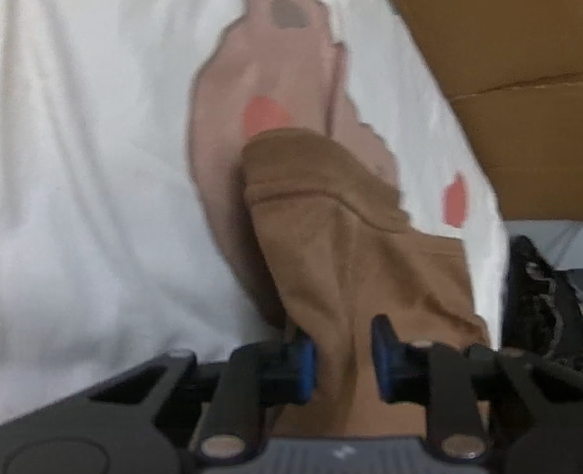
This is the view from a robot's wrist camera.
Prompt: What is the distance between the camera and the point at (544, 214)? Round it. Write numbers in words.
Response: Forty-nine centimetres.

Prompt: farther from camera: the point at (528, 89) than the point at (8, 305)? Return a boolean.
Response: True

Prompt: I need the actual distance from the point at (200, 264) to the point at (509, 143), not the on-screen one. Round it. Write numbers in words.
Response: Forty-three centimetres.

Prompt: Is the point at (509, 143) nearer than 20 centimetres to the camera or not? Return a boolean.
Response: False

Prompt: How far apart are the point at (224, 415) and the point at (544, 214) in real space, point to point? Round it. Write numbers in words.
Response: Fifty-six centimetres.

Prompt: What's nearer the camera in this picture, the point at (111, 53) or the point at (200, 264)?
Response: The point at (111, 53).

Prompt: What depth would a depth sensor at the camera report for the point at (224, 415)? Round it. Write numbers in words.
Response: Seven centimetres.

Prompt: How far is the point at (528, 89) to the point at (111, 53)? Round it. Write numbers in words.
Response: Forty-two centimetres.

